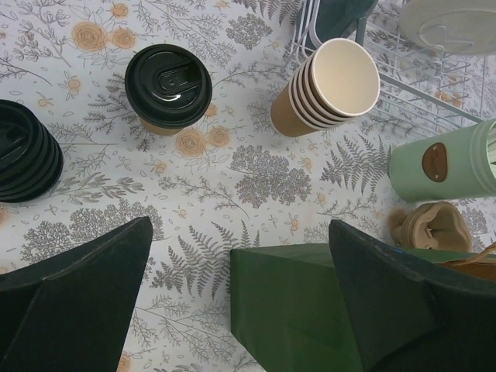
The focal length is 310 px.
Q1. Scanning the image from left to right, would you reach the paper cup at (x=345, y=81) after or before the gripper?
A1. after

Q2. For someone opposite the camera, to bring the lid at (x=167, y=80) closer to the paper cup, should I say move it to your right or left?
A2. left

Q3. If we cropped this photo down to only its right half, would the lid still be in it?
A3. no

